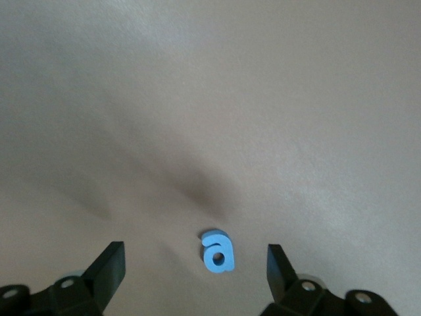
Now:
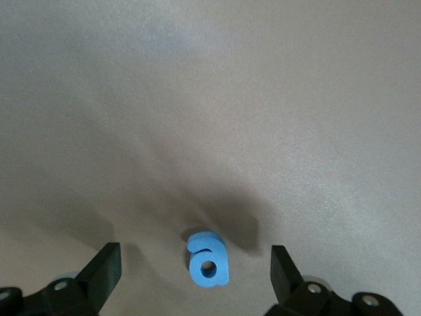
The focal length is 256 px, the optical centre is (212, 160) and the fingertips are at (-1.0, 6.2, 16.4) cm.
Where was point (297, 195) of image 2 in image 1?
[284, 199]
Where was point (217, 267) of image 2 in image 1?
[225, 257]
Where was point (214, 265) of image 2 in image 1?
[222, 256]
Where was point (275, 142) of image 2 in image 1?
[262, 155]
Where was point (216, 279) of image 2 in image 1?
[224, 266]
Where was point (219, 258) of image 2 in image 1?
[226, 250]
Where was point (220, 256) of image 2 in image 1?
[227, 248]
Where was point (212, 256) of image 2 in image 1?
[221, 249]
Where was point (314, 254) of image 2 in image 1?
[300, 244]
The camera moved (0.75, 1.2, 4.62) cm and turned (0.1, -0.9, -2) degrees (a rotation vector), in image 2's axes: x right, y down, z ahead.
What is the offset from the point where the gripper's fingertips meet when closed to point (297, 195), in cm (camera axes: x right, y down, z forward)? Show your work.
In image 1: (284, 199)
Lens distortion: small
With the camera's turn undone = (284, 199) rotated by (-0.1, 0.9, 2) degrees = (287, 202)
Shift in x = 287 - 297 = -10 px
Pixels from centre = 287 - 212 = 75 px
Depth = (focal length × move right - pixels from centre × move ahead) / shift = (256 × 0.75 - 75 × 4.62) / (-10) = (192 - 346.5) / (-10) = -154.5 / (-10) = 15.4 cm
Right of the camera = (x - centre x) × depth / focal length = (297 - 212) × 15.4 / 256 = 5.1 cm
Down from the camera = (y - centre y) × depth / focal length = (195 - 160) × 15.4 / 256 = 2.1 cm
Offset = (right, down, depth) - fingertips = (5.1, 2.1, 15.4) - (-1.0, 6.2, 16.4) = (6.1, -4.1, -1.0) cm
Between the fingers? no
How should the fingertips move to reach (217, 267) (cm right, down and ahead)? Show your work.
In image 1: (225, 257)
Lens distortion: small
With the camera's turn undone = (225, 257) rotated by (-0.1, 0.9, 2) degrees = (226, 258)
Shift in x = 226 - 217 = 9 px, too small to triangulate
Estimated depth ≈ 15.3 cm
Right of the camera = (x - centre x) × depth / focal length = (217 - 212) × 15.3 / 256 = 0.3 cm
Down from the camera = (y - centre y) × depth / focal length = (267 - 160) × 15.3 / 256 = 6.4 cm
Offset = (right, down, depth) - fingertips = (0.3, 6.4, 15.3) - (-1.0, 6.2, 16.4) = (1.3, 0.2, -1.1) cm
Between the fingers? yes
